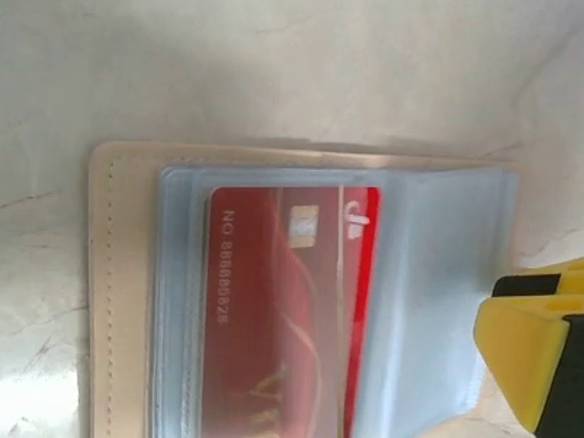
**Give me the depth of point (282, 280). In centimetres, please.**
I'd say 14.6 centimetres.

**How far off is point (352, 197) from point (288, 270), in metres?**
It's about 0.027 metres.

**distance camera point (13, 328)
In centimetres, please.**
It's 11.9 centimetres away.

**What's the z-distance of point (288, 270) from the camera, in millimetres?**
Its depth is about 147 millimetres.

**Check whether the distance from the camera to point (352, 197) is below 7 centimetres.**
No

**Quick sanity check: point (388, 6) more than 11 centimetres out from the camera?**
Yes

